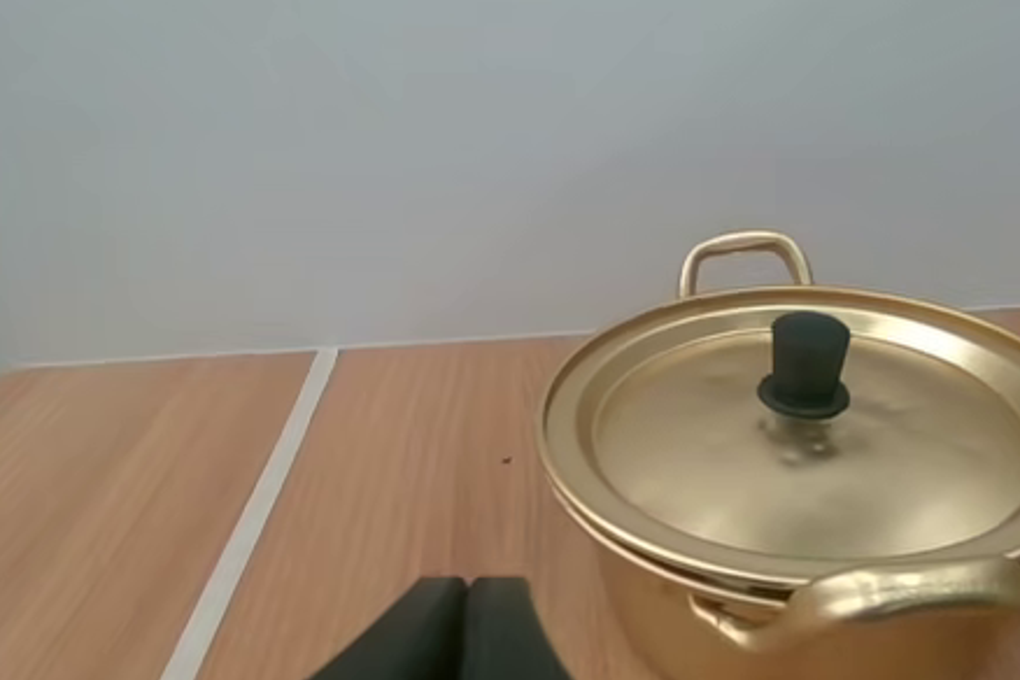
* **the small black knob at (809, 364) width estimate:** 20 millimeters
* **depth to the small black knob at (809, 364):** 266 millimeters
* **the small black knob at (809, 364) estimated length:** 32 millimeters
